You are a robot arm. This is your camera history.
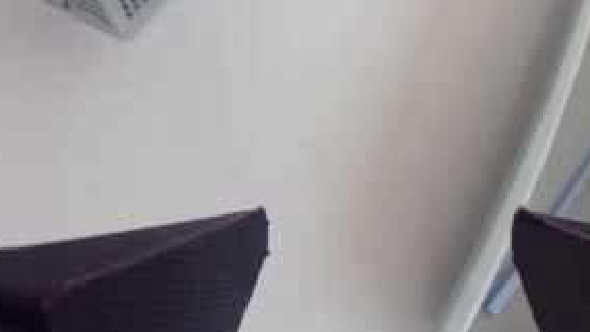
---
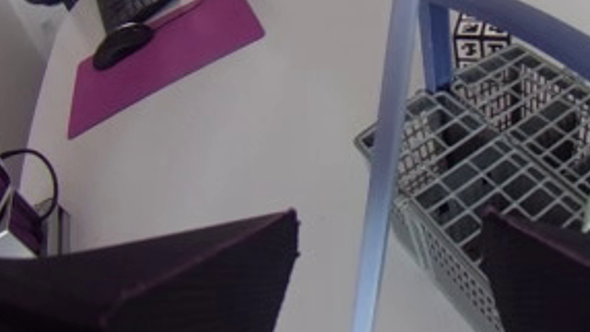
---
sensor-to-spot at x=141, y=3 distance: 883mm
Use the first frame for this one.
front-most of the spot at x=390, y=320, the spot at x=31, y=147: the spot at x=390, y=320
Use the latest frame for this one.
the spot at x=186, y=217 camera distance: 484mm
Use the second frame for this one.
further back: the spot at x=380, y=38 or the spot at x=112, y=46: the spot at x=112, y=46
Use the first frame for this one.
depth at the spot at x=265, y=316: 216mm
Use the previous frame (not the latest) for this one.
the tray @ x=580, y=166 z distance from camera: 225mm
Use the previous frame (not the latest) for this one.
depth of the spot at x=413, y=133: 241mm
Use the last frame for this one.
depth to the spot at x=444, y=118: 296mm
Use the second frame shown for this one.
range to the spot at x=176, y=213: 494mm
